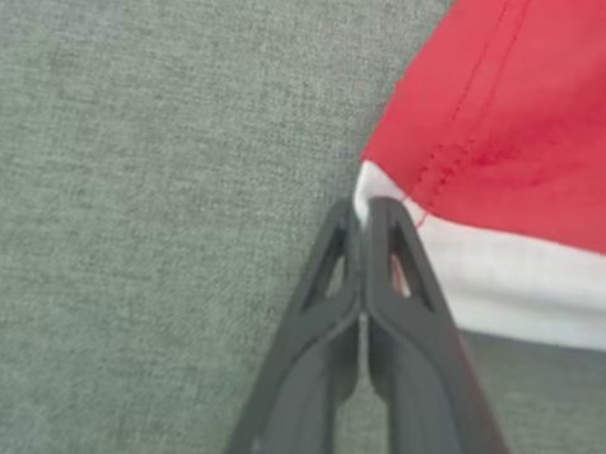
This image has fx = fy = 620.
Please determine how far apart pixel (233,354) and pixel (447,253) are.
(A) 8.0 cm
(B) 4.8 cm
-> B
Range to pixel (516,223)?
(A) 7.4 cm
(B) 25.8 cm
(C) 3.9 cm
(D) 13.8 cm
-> D
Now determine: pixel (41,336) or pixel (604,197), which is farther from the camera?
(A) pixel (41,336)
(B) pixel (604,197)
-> B
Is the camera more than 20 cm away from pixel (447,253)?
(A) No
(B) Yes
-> A
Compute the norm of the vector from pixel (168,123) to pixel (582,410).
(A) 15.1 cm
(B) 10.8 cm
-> B
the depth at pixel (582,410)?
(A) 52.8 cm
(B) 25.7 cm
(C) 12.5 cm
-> C
